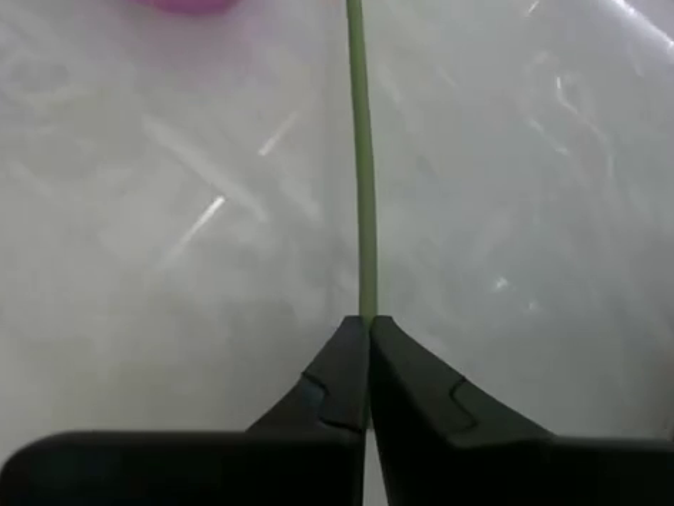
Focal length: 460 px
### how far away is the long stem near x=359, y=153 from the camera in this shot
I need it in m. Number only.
0.154

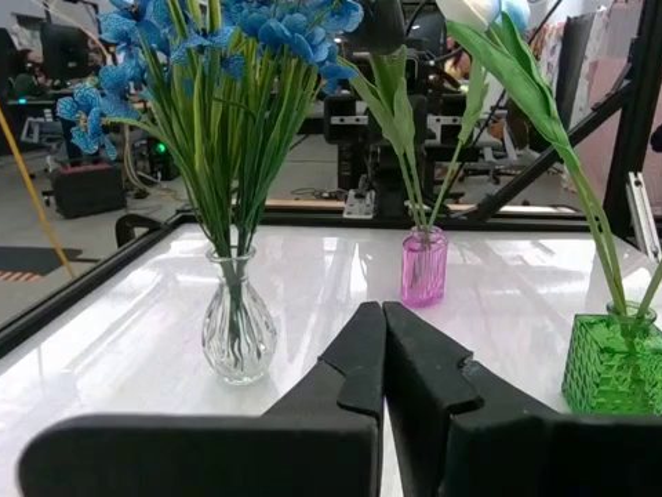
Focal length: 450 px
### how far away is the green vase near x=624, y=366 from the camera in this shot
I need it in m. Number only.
0.290

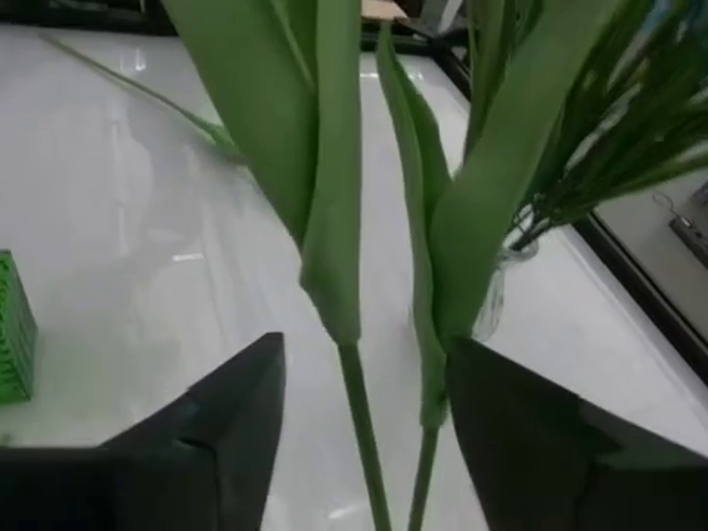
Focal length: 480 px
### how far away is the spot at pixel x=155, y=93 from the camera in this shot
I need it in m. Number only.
0.460

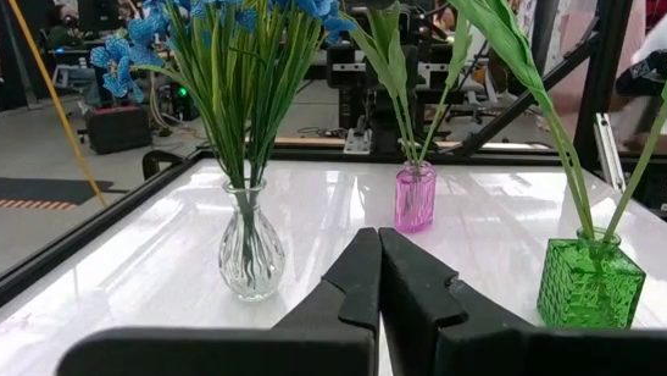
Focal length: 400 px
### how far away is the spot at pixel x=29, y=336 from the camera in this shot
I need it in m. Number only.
0.340

